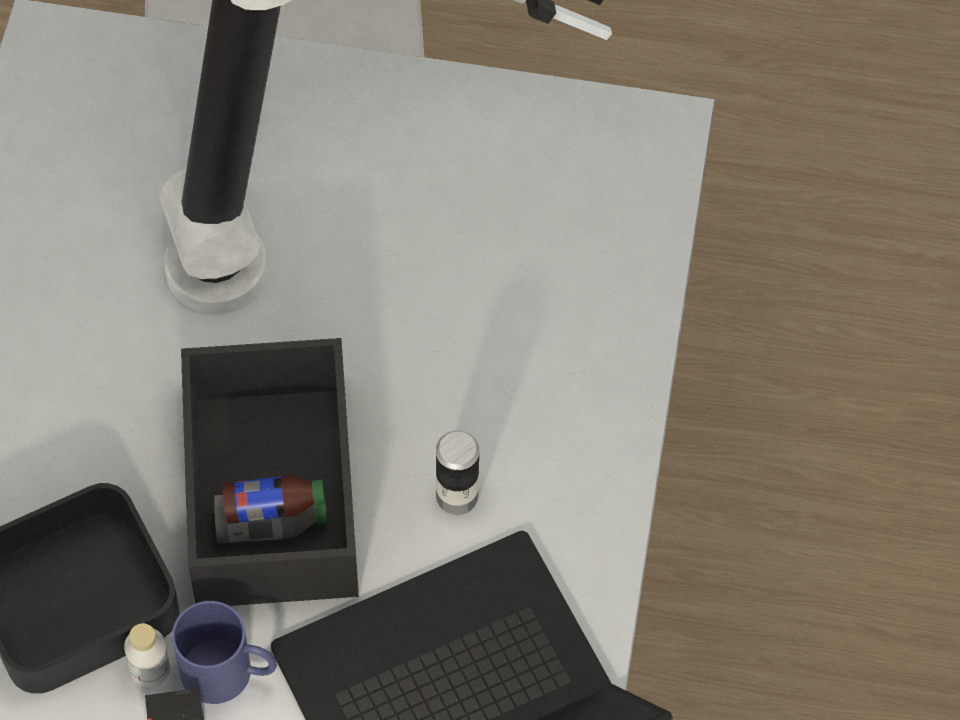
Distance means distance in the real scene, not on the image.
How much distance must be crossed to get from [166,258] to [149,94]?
289 millimetres

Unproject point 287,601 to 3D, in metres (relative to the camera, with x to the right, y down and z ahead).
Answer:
(-0.237, 0.297, 3.298)

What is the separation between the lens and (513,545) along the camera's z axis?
332.7cm

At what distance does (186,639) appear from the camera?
322.7cm

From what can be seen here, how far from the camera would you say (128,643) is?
3183 mm

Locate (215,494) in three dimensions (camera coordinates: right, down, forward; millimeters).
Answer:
(-332, 169, 3367)

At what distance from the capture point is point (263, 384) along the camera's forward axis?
3412 millimetres

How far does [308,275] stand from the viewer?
3.530 meters

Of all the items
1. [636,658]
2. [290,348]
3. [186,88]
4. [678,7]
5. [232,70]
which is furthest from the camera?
[678,7]

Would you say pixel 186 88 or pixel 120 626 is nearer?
pixel 120 626

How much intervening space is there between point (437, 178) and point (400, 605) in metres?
0.634

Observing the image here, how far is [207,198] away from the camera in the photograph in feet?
10.889

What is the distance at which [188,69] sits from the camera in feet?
12.107

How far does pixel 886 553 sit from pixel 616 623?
1149mm

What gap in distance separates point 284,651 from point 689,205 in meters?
0.835

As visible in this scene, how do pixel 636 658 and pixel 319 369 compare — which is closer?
pixel 319 369

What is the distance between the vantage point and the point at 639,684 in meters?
4.213
